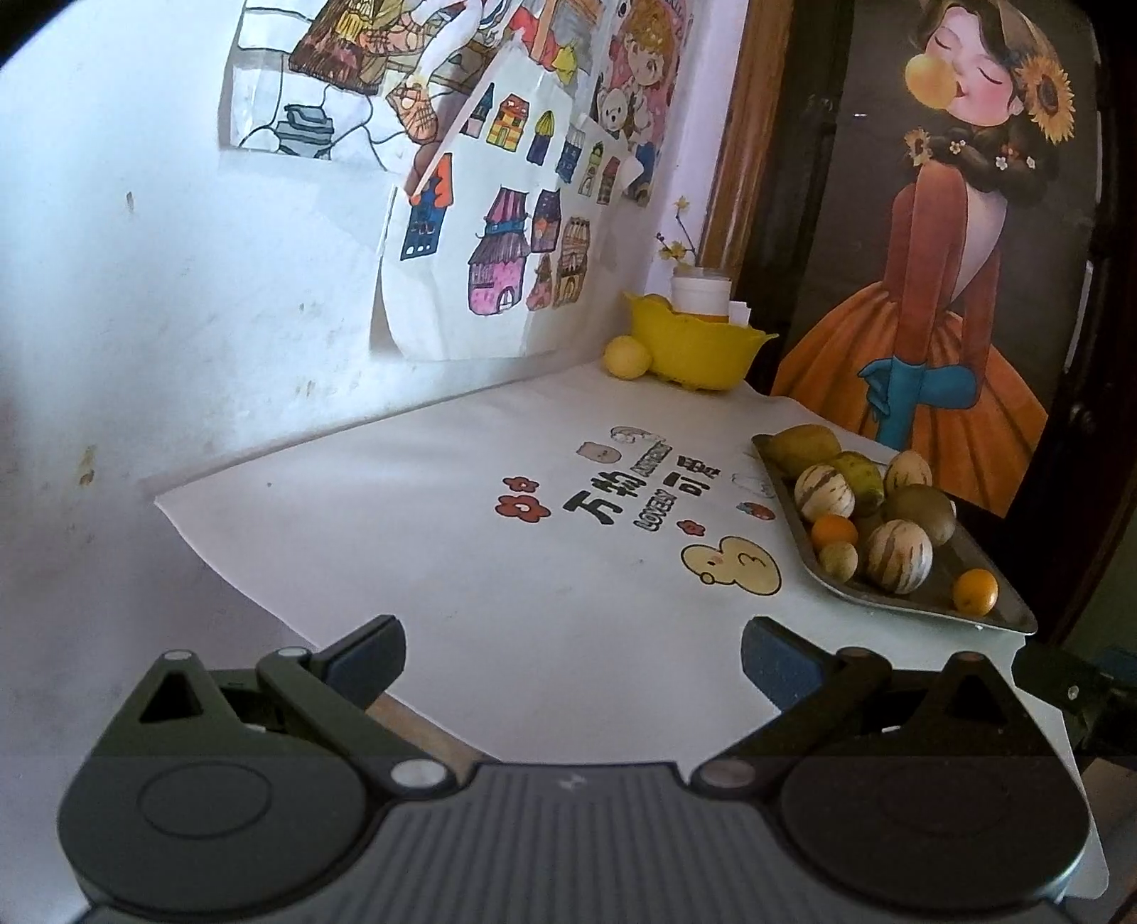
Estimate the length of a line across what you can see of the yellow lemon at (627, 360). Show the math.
Real span ~ 6.0 cm
Endpoints: (608, 344), (644, 374)
Span in pixels = sqrt((644 - 608)**2 + (374 - 344)**2) = 47 px
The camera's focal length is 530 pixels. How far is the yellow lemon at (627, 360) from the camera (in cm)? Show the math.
Distance from the camera = focal length * real span / span in pixels = 530 * 6.0 / 47 = 67.7 cm
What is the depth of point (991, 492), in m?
0.856
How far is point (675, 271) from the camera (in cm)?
66.9
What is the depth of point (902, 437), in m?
0.913
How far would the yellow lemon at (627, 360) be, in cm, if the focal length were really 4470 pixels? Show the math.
Distance from the camera = focal length * real span / span in pixels = 4470 * 6.0 / 47 = 570.6 cm
